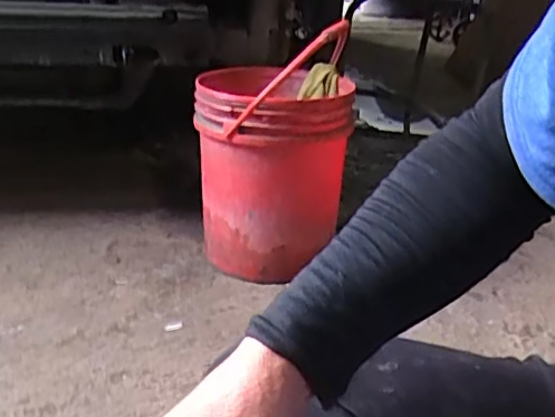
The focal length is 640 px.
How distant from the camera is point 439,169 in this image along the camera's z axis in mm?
356

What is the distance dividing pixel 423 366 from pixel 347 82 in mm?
913

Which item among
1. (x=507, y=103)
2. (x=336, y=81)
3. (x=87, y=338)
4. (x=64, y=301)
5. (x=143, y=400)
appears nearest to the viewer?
(x=507, y=103)

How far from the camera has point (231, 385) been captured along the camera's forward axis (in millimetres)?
304

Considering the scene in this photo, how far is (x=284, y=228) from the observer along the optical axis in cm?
124.7

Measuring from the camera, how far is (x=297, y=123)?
1099mm

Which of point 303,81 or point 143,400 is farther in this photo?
point 303,81

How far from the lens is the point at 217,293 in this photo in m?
1.226

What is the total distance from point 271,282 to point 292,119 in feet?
1.086

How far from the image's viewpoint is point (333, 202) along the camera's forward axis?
129.4cm

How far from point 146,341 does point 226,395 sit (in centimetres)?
78.6

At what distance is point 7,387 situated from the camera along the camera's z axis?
3.049 ft

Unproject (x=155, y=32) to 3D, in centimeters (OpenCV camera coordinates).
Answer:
(-25.4, -36.7, 133.7)

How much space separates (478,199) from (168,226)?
1.183 m

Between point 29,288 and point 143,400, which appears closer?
point 143,400

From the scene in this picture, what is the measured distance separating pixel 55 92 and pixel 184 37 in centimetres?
32.8

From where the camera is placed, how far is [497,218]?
1.218 ft

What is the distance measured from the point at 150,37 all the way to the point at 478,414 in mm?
1119

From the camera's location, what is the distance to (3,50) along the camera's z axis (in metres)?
1.244

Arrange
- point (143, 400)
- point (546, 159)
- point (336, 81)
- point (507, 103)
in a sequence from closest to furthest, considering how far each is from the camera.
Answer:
1. point (546, 159)
2. point (507, 103)
3. point (143, 400)
4. point (336, 81)

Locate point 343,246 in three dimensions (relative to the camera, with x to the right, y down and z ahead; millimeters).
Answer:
(36, 21, 346)

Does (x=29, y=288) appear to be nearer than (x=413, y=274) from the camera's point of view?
No

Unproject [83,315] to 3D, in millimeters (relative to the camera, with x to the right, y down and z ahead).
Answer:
(-342, 189, 1120)
